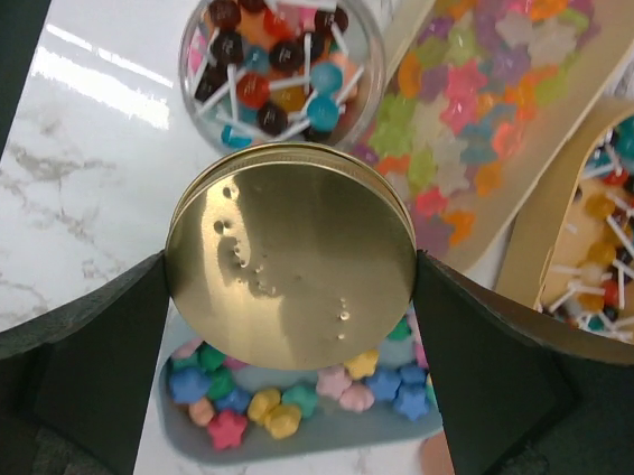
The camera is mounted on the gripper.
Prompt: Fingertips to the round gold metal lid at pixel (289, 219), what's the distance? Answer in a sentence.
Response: The gap between the jaw tips and the round gold metal lid is about 2.6 cm.

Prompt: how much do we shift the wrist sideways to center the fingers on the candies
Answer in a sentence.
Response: The lateral offset of the candies from the gripper fingertips is 0.5 cm to the left.

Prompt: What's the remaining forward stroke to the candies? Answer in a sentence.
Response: Projected onto the approach axis, the distance from the fingertips to the candies comes to 8.8 cm.

